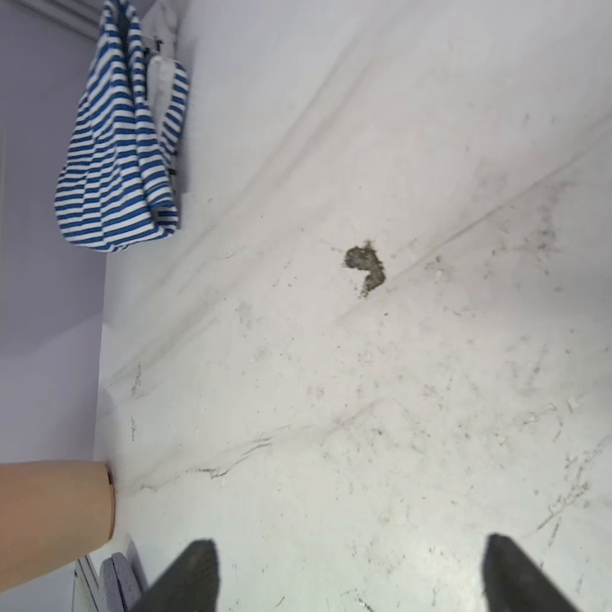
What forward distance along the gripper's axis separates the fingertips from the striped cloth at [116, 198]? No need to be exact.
About 33 centimetres.
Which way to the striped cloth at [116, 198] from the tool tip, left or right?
Left.
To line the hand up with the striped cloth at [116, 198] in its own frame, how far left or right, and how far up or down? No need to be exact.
Left by 22 centimetres / up by 3 centimetres.
